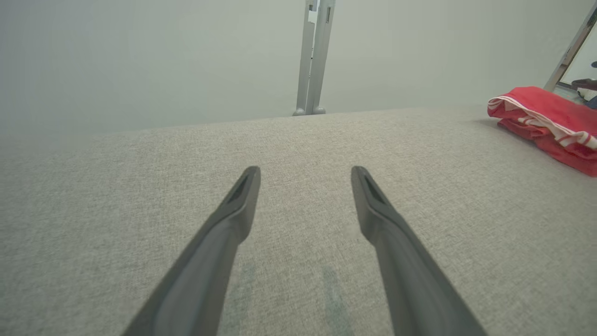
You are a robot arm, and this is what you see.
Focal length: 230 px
depth to pixel (483, 280) = 0.14 m
depth at pixel (280, 184) = 0.19 m
farther item, pixel (407, 312) vs pixel (346, 184) = Pixel (346, 184)
pixel (489, 260) depth (from camera) = 0.15 m
Distance (pixel (483, 280), pixel (407, 312)) = 0.13 m
measured depth of pixel (314, 206) = 0.17 m
pixel (346, 184) distance from pixel (314, 206) = 0.04 m
pixel (173, 210) distance from lens = 0.16 m
